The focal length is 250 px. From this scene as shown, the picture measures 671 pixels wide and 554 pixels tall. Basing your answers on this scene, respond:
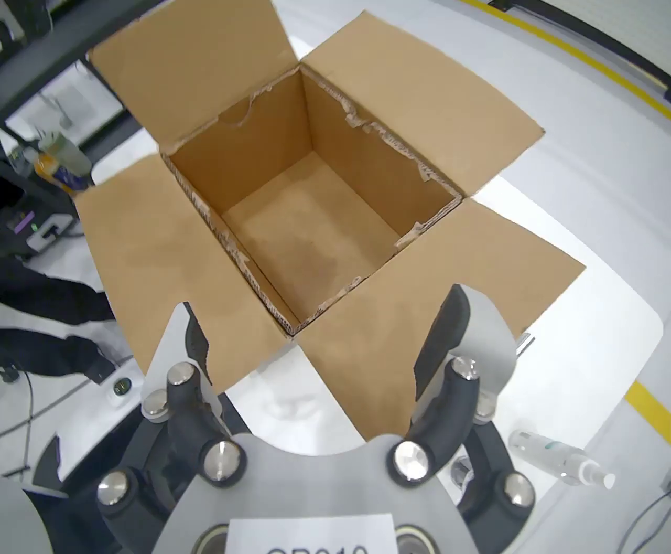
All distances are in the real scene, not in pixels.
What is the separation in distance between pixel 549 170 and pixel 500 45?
0.980 meters

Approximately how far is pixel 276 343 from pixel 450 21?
2.361 metres

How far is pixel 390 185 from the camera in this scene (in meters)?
0.368

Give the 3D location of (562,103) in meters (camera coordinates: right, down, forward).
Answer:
(1.311, -0.987, 1.245)

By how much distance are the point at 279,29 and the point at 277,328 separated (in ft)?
1.384

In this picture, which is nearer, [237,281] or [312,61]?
[237,281]

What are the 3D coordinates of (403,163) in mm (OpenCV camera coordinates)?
(99, -149, 317)

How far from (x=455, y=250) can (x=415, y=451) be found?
22.0 cm

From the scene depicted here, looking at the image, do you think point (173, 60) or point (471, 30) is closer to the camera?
point (173, 60)

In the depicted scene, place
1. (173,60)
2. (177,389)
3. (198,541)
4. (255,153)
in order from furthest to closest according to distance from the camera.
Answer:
1. (255,153)
2. (173,60)
3. (177,389)
4. (198,541)

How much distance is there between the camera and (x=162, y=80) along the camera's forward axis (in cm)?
30.8

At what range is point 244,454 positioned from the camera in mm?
63

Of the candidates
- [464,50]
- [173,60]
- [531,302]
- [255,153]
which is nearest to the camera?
[531,302]

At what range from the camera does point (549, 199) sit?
3.583ft

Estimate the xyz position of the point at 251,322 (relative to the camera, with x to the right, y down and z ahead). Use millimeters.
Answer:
(-72, 42, 253)

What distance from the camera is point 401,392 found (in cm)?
21.3

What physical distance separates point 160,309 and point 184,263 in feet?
0.174

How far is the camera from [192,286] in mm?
268

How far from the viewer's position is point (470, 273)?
0.233m

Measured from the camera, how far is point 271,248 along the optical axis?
445 mm

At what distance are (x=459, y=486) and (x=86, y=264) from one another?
150.0 cm

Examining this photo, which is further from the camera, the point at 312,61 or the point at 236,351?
the point at 312,61

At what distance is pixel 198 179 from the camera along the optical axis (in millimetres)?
401
